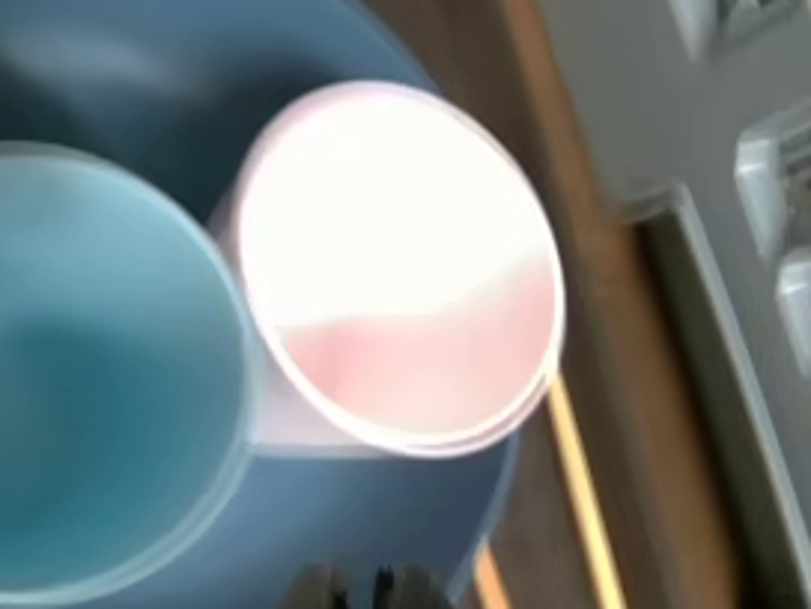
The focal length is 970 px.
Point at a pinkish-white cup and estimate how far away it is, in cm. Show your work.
Pixel: (380, 225)
Edge pixels: (354, 81), (427, 456)
Size in the image = √((427 − 354)² + (456 − 81)²) = 382 px
Physical size ≈ 8.0 cm
Depth = focal length × physical size ÷ size in the image = 970 × 8.0 ÷ 382 = 20.3 cm
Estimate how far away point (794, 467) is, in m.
0.301
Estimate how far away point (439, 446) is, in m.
0.188
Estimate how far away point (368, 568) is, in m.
0.240
